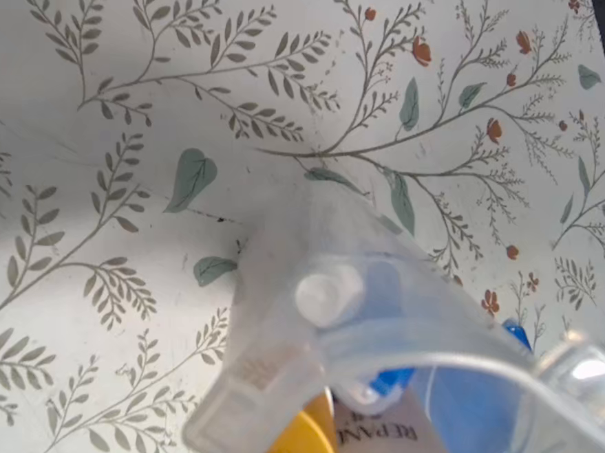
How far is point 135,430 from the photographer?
0.571 feet

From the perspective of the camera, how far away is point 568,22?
40.2 cm

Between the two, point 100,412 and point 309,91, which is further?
point 309,91

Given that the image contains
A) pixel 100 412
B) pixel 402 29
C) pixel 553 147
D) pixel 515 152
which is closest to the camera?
pixel 100 412

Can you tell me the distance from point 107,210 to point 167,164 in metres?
0.03

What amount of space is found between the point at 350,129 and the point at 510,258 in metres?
0.14

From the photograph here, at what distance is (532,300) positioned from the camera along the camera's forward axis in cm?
34.3

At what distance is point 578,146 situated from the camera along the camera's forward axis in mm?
396

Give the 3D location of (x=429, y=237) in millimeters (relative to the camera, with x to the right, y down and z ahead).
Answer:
(67, 6, 288)

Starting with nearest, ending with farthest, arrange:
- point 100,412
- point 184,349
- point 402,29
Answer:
point 100,412 → point 184,349 → point 402,29

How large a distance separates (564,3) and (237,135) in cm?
31.3

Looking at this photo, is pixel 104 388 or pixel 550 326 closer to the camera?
pixel 104 388

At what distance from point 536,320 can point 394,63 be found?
0.18 meters

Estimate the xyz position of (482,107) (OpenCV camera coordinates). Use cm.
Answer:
(10.9, -7.1, 33.0)

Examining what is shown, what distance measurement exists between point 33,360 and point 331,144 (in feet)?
0.56

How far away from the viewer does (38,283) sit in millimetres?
155

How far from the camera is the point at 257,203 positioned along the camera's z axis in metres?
0.22

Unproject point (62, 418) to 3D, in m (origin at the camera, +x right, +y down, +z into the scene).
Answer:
(-0.090, 0.068, 0.157)

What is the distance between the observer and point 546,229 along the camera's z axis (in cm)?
36.0

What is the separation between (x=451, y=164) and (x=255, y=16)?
14.8 centimetres

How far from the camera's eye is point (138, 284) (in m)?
0.18

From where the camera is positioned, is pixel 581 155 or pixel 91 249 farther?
pixel 581 155

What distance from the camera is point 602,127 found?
419 millimetres
